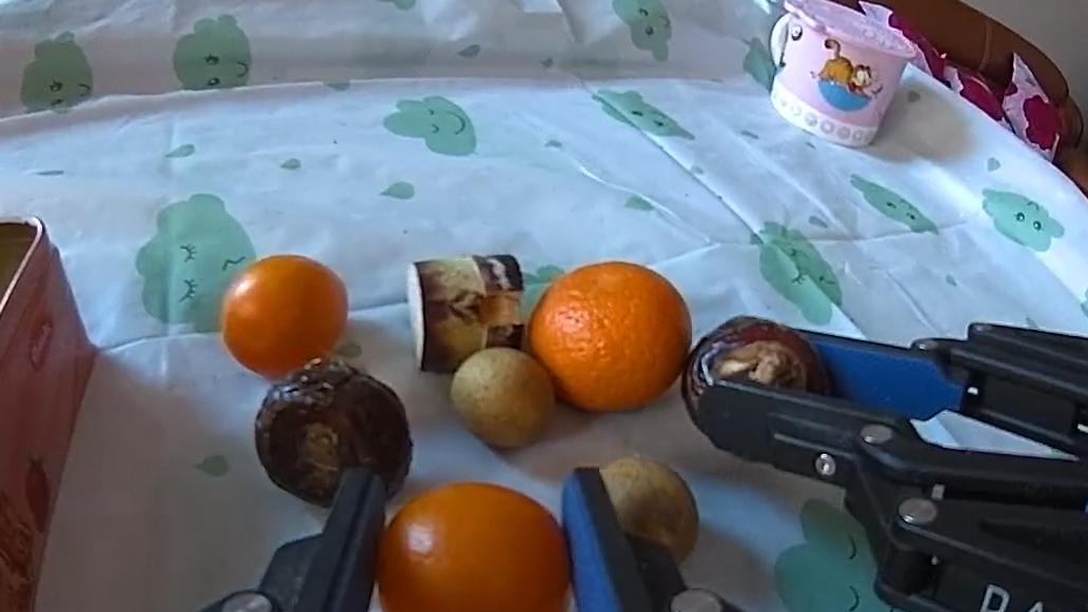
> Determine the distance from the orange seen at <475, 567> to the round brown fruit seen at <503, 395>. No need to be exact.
7 centimeters
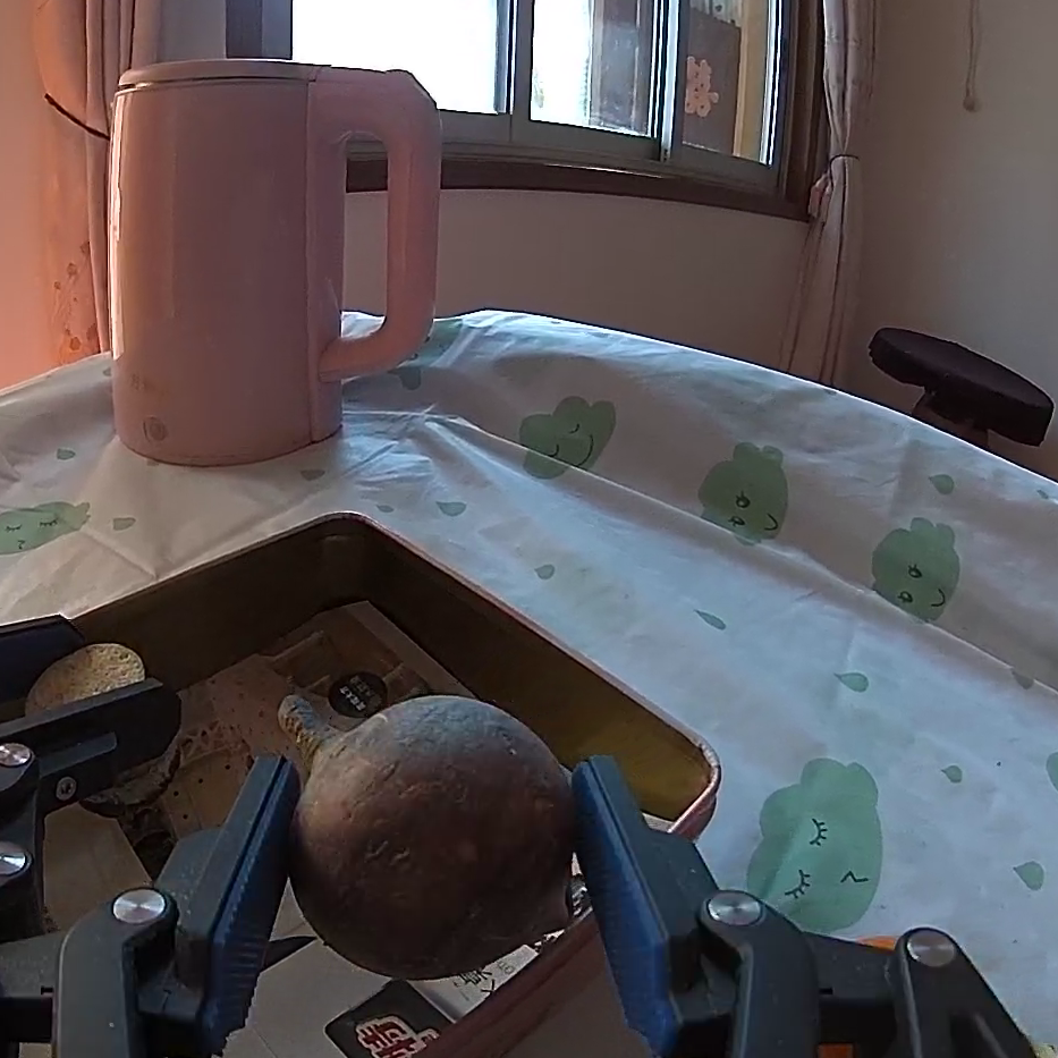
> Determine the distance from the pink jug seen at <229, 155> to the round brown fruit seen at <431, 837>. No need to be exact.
31 centimeters
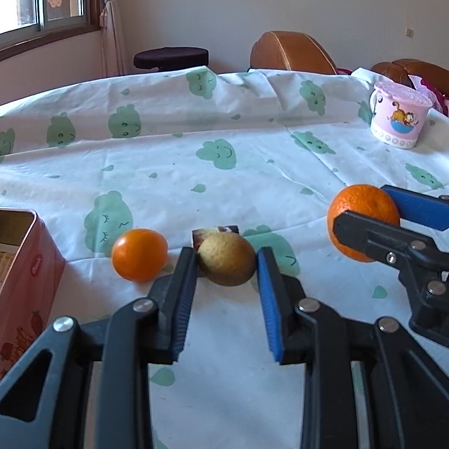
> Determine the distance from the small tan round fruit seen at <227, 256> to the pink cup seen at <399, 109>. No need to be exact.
36 centimeters
